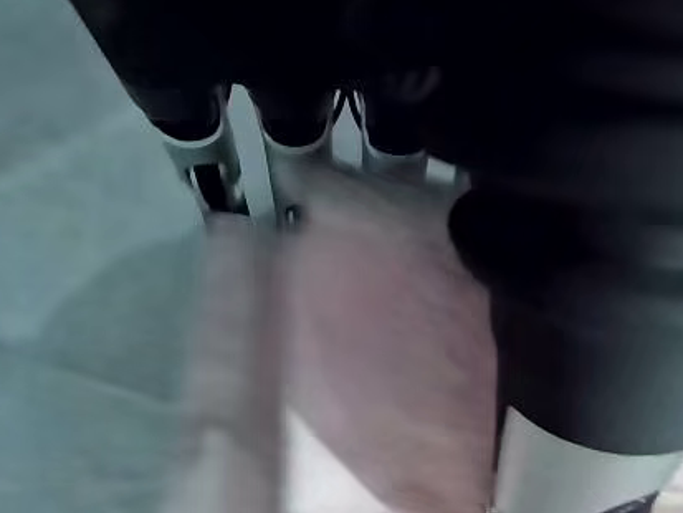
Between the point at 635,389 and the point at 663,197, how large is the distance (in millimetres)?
35

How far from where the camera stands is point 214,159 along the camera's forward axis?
14.2 centimetres

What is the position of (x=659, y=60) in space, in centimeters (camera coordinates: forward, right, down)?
(4.7, 3.0, -1.8)

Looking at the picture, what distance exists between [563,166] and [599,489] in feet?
0.19

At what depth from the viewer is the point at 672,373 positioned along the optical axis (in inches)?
2.66

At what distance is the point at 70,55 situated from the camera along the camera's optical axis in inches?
7.14

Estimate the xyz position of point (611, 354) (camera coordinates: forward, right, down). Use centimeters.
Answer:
(6.4, 3.7, 1.3)

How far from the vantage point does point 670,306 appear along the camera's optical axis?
0.06 meters

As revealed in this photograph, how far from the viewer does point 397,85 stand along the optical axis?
107 millimetres

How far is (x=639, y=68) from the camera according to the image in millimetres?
48

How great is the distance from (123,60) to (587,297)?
0.10 metres

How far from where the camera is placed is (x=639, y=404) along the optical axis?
0.07 meters

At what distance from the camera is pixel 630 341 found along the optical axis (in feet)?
0.20

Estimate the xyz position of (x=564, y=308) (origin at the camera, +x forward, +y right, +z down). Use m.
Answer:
(0.058, 0.027, 0.006)

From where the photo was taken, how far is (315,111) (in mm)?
126

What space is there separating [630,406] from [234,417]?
10.0cm

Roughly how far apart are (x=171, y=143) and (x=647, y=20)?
11.7 cm
